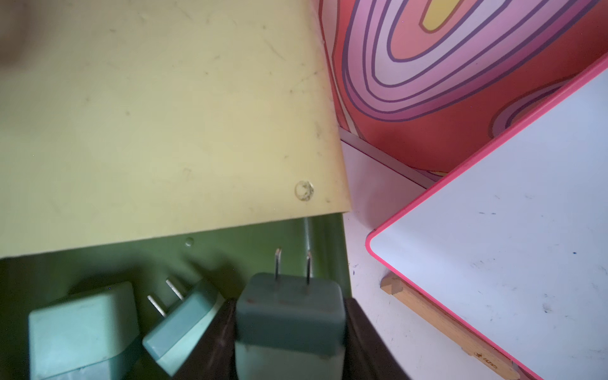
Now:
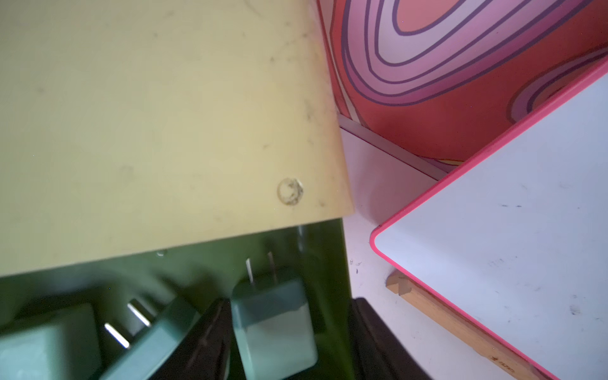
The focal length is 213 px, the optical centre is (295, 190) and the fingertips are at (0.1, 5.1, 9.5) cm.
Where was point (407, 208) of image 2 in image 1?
[399, 213]
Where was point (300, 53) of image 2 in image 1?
[312, 87]
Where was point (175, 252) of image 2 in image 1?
[201, 243]
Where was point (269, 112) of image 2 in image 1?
[287, 134]
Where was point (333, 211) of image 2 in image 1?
[336, 206]
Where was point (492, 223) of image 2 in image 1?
[473, 228]
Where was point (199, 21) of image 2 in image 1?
[235, 65]
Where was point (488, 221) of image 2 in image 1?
[470, 226]
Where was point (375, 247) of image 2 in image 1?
[370, 249]
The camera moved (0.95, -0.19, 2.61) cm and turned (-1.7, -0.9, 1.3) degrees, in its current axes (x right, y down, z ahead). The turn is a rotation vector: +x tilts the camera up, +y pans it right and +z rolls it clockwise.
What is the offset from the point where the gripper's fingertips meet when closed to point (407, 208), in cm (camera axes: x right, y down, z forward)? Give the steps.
Same point in image 1: (399, 213)
Lens distortion: small
Corrected for the turn = (399, 213) rotated by (1.7, 0.9, -1.3) degrees = (403, 204)
Disparity in x = 403 - 407 = -4 px, too small to triangulate
Depth ≈ 21.7 cm
Right of the camera = (x - centre x) · depth / focal length = (407 - 295) · 21.7 / 213 = 11.4 cm
Down from the camera = (y - centre y) · depth / focal length = (208 - 190) · 21.7 / 213 = 1.8 cm
From the fingertips = (right, down, depth) - fingertips = (11.4, 1.8, 21.7) - (0.1, 5.1, 9.5) = (11.3, -3.3, 12.2) cm
If I closed now, would that point be between the fingertips? no
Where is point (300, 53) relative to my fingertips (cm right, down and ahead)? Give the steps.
Same point in image 1: (312, 87)
Lens distortion: small
Corrected for the turn = (312, 87) rotated by (1.7, 0.9, -1.3) degrees = (313, 79)
Disparity in y = 79 - 53 = 26 px
Pixels from centre = 79 - 190 = -111 px
Depth = (focal length · move down - pixels from centre · move ahead) / disparity = (213 · (-0.19) - (-111) · 2.61) / 26 = (-40.47 - (-289.71)) / 26 = 249.24 / 26 = 9.6 cm
Right of the camera ≈ 0.2 cm
Down from the camera ≈ -5.7 cm
From the fingertips = (right, down, depth) - fingertips = (0.2, -5.7, 9.6) - (0.1, 5.1, 9.5) = (0.1, -10.8, 0.1) cm
If I closed now, would that point be between the fingertips? no
